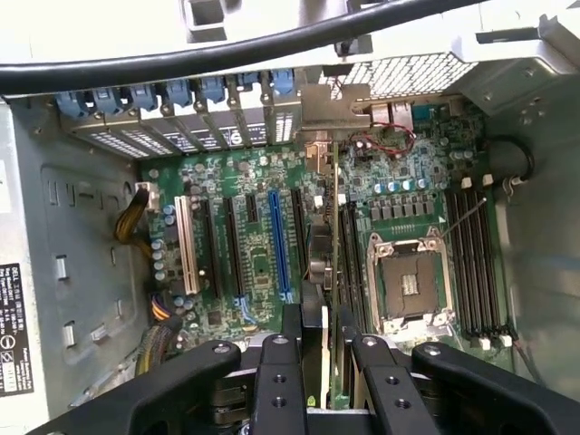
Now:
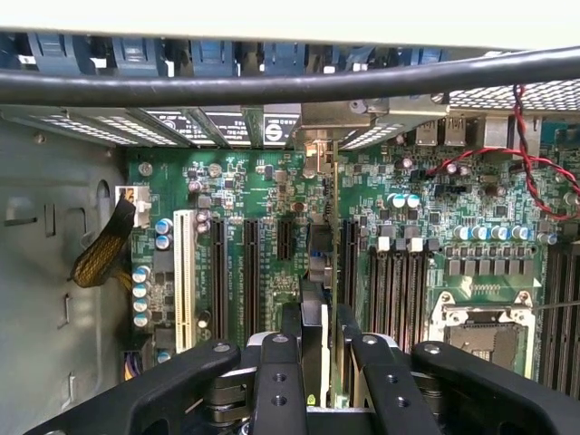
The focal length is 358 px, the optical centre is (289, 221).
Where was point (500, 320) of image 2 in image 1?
[418, 249]
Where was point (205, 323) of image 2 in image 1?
[204, 272]
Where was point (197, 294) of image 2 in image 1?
[196, 254]
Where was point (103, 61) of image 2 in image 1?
[125, 100]
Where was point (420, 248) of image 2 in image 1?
[344, 201]
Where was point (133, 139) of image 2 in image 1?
[146, 151]
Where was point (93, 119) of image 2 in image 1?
[121, 132]
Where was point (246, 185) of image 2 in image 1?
[222, 175]
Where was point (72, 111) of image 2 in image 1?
[112, 127]
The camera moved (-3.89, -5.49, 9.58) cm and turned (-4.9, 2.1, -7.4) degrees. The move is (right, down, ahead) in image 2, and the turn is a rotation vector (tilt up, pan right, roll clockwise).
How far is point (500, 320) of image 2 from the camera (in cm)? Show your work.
In image 1: (418, 249)
Lens distortion: small
Without the rotation = (418, 249) rotated by (4.9, -2.1, 7.4) degrees = (400, 234)
Shift in x = 400 − 500 = -100 px
Pixels from centre = 400 − 289 = 111 px
Depth = (focal length × move right − pixels from centre × move ahead) / shift = (358 × (-3.89) − 111 × 9.58) / (-100) = (-1392.62 − 1063.38) / (-100) = -2456 / (-100) = 24.6 cm
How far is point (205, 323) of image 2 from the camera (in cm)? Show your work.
In image 1: (204, 272)
Lens distortion: small
Without the rotation = (204, 272) rotated by (4.9, -2.1, 7.4) degrees = (187, 229)
Shift in y = 229 − 323 = -94 px
Pixels from centre = 229 − 221 = 8 px
Depth = (focal length × move down − pixels from centre × move ahead) / shift = (358 × (-5.49) − 8 × 9.58) / (-94) = (-1965.42 − 76.64) / (-94) = -2042.06 / (-94) = 21.7 cm
